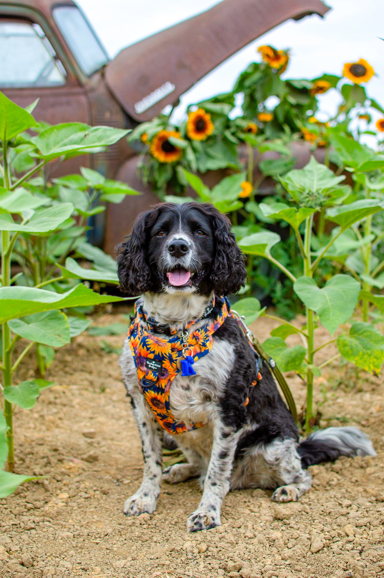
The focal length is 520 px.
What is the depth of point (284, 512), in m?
2.367
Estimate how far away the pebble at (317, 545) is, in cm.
206.8
